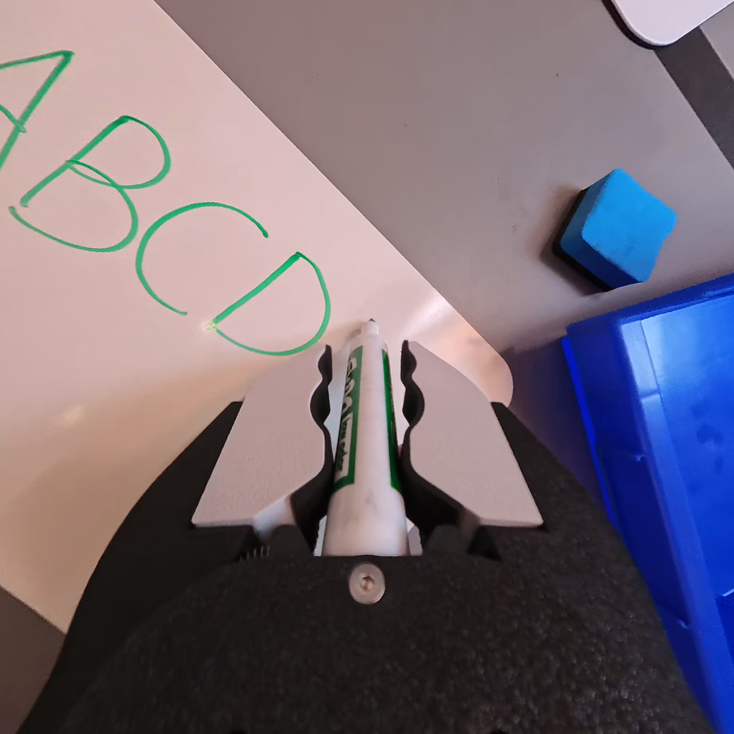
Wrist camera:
Estimate how far from the lens the surface at 70,601 is. Answer in cm. Round it. Format: JSON
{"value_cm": 13}
Out of the surface at 102,288 and the surface at 314,109, which is closer in? Format: JSON
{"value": "surface at 102,288"}
What depth does the camera see the surface at 127,497 at, in cm? Round it. Format: JSON
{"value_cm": 14}
What is the distance between the camera and the surface at 690,8, in cm? Round it. Format: JSON
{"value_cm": 21}
Camera distance of the surface at 646,217, in cm? Round it. Format: JSON
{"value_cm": 18}
What's the camera depth reading for the surface at 371,191, in cm? Round it. Format: JSON
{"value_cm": 17}
Not the pixel distance, the real one: how far is the surface at 314,109 from the surface at 646,217, in cm? Round it. Format: JSON
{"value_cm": 19}
Estimate how far the surface at 371,191 lies from the surface at 70,601 in the physical scene. Answer in cm. Round it. Format: JSON
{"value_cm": 24}
